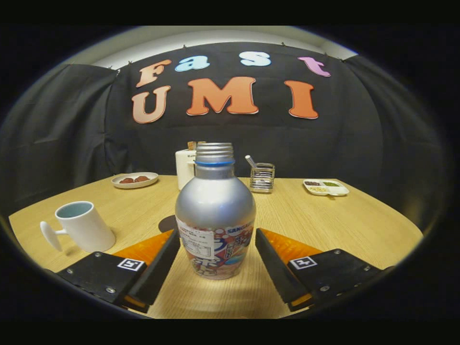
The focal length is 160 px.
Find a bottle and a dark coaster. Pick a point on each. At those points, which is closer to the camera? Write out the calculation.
Bottle: at (215, 211), depth ≈ 11.4 cm
Dark coaster: at (168, 223), depth ≈ 30.1 cm
Comparison: 11.4 < 30.1
Answer: bottle
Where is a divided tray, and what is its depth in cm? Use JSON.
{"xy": [326, 187], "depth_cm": 47.9}
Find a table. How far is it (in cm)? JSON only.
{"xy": [333, 225], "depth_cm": 25.8}
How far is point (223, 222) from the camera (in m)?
0.11
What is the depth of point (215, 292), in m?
0.14
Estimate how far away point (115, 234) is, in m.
0.24
